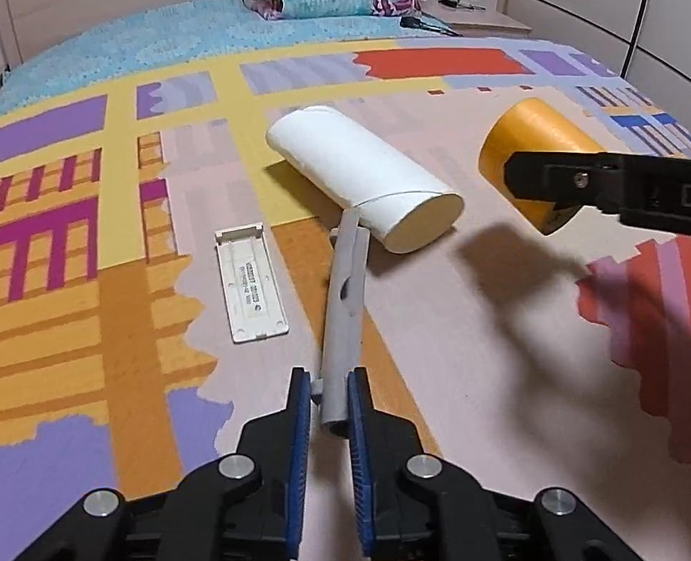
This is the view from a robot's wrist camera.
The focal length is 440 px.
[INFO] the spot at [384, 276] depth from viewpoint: 7.8in
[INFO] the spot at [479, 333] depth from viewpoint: 7.1in
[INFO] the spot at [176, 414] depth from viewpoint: 5.8in
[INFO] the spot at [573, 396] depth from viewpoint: 6.4in
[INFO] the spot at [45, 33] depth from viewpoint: 49.0in
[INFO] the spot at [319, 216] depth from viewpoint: 8.6in
